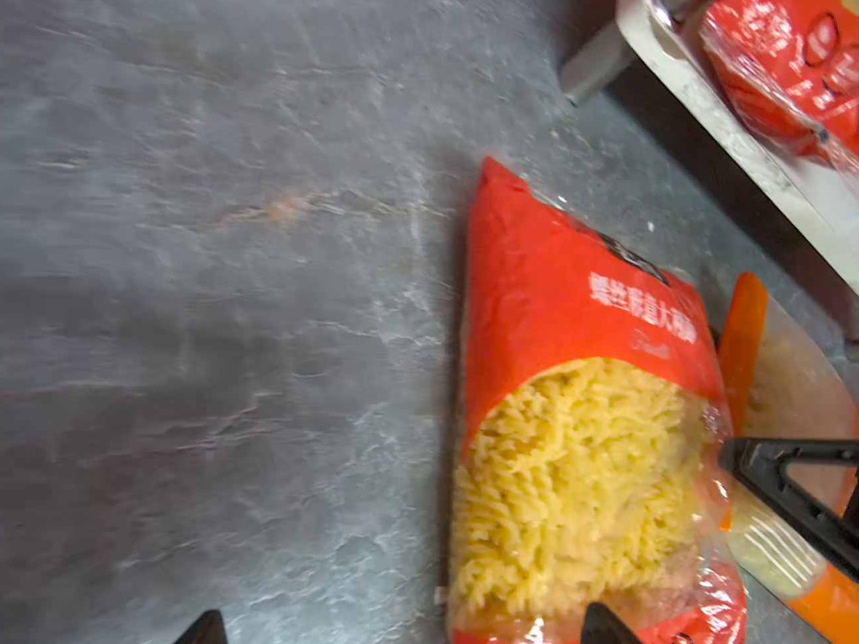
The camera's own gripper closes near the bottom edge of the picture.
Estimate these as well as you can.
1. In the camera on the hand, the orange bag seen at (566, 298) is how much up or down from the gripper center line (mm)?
That's 29mm up, gripper frame.
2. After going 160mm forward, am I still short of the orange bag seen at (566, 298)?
nope
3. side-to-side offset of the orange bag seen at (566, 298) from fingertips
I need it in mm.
71mm to the right or so.
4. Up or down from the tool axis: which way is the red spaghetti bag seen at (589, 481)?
In the gripper's own frame, the vertical direction toward the red spaghetti bag seen at (589, 481) is down.
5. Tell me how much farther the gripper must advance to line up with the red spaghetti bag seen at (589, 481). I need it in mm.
The red spaghetti bag seen at (589, 481): 86mm.
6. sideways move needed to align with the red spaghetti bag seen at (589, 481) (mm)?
For the red spaghetti bag seen at (589, 481): 79mm to the right.
